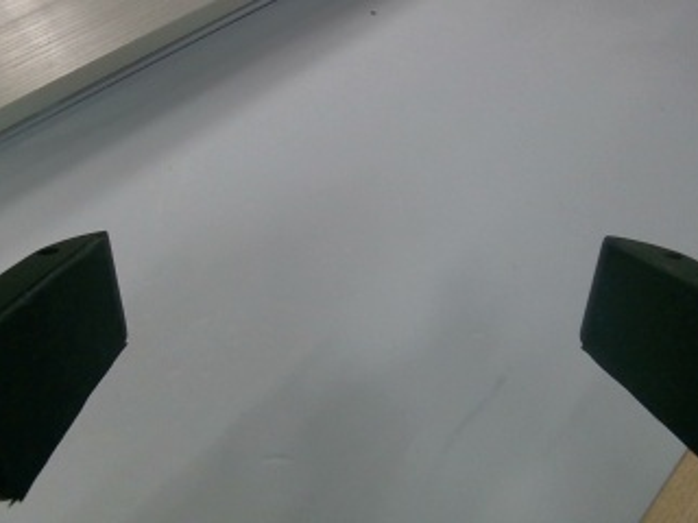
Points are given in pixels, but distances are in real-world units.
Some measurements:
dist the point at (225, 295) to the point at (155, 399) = 1.6 inches.
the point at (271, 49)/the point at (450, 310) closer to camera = The point at (450, 310).
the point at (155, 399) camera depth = 5.4 inches.
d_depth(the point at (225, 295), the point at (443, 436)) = 1.0 inches.
